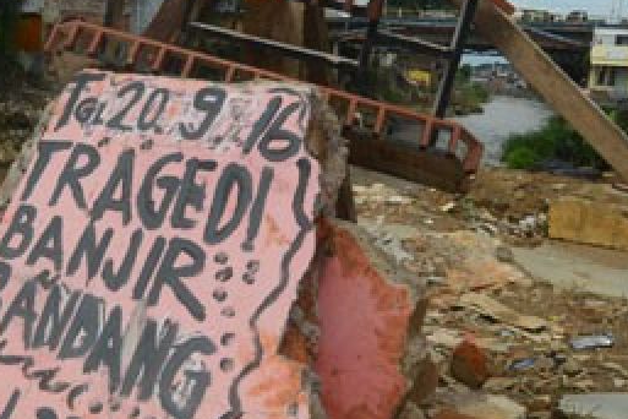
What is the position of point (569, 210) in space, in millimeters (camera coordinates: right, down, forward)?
(2021, -7, 6275)

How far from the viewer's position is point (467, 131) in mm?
3029

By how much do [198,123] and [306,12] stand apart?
853 millimetres

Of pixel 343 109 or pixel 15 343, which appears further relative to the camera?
pixel 343 109

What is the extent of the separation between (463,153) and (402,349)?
0.80 metres

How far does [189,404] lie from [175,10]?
1.81 m

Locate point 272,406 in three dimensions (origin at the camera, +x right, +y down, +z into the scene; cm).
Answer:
(-12, 53, 202)

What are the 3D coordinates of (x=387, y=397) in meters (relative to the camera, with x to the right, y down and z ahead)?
(0.24, 0.65, 2.67)

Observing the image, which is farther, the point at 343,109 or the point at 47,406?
the point at 343,109

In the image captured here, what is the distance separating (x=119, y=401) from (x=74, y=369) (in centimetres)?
21

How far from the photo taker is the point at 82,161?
265 cm

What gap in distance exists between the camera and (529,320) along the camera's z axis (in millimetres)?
4463

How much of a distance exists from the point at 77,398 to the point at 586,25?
3869cm

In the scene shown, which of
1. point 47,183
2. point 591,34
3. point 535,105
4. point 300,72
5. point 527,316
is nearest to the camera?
point 47,183

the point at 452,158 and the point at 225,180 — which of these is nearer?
the point at 225,180

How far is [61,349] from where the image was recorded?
7.58 ft

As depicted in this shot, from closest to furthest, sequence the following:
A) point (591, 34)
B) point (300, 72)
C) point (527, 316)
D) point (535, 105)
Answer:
point (300, 72) → point (527, 316) → point (591, 34) → point (535, 105)

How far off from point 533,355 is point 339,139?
2.06m

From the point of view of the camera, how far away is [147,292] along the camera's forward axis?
2.32m

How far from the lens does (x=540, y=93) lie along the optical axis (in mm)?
2970

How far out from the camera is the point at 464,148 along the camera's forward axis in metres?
2.96

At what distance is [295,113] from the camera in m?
2.46

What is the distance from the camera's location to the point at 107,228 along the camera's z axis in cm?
248
